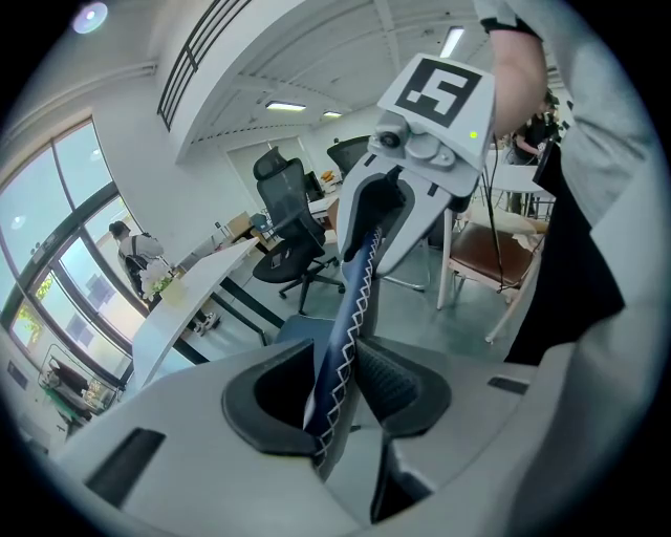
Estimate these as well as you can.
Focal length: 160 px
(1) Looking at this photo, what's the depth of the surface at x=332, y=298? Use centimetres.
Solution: The camera is 127.8 cm from the surface at x=332, y=298.
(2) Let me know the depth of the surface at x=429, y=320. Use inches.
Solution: It's 33.2 in away.
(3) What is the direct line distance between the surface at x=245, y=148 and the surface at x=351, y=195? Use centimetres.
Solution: ~516.5 cm
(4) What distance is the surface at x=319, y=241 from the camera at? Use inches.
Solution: I'd say 47.5 in.
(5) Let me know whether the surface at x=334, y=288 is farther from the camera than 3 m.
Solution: No
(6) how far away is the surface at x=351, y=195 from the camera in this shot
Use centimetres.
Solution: That's 14.8 cm.
